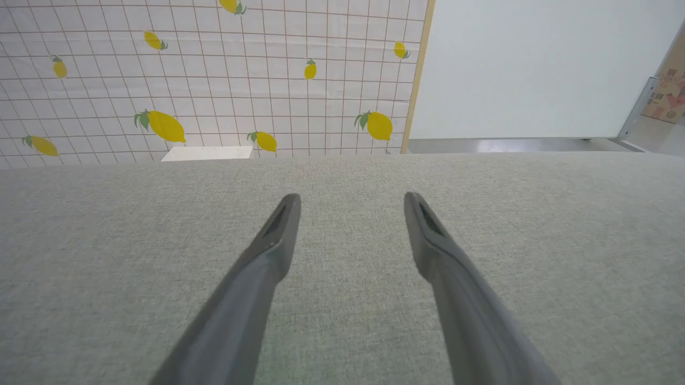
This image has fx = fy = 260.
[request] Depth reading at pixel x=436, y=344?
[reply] about 11.0 centimetres
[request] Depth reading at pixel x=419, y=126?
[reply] about 100.8 centimetres
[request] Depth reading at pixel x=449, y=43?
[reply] about 85.8 centimetres
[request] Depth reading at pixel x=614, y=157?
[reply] about 32.8 centimetres
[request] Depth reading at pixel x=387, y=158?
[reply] about 27.4 centimetres
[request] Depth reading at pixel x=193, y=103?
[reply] about 67.7 centimetres
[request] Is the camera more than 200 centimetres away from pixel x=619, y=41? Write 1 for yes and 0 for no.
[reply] 0
